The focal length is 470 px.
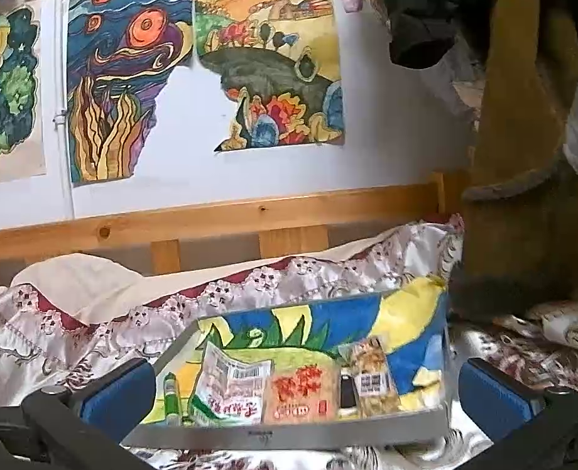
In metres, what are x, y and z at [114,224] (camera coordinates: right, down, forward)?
(-0.310, -0.020, 0.795)

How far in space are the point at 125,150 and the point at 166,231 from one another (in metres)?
0.181

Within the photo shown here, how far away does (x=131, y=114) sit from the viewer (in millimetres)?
826

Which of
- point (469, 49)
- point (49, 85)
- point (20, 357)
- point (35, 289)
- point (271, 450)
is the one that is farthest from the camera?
point (49, 85)

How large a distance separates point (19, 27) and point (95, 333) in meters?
0.632

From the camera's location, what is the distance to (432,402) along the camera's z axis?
396mm

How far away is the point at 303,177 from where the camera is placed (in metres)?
0.861

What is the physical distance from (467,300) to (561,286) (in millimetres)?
107

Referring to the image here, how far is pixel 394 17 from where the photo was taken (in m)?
0.478

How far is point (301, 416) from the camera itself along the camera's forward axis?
41.6 centimetres

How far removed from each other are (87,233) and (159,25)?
1.335 feet

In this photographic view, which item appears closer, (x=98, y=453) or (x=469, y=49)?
(x=98, y=453)

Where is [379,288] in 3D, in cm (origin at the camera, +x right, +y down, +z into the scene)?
(12.6, 7.4, 64.7)

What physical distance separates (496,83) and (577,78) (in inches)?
3.53

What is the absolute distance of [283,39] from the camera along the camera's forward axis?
81.9 centimetres

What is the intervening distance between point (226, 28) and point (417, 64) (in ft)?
1.406

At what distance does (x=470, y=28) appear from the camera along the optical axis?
0.484 meters

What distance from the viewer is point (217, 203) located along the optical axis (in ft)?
2.634

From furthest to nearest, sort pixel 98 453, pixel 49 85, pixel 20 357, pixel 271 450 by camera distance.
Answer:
pixel 49 85
pixel 20 357
pixel 271 450
pixel 98 453

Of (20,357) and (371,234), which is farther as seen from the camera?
(371,234)

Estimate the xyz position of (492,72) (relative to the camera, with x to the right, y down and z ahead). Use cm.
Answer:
(20.2, -16.5, 42.3)

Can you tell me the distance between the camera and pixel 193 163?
2.781 ft

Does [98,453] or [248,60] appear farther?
[248,60]
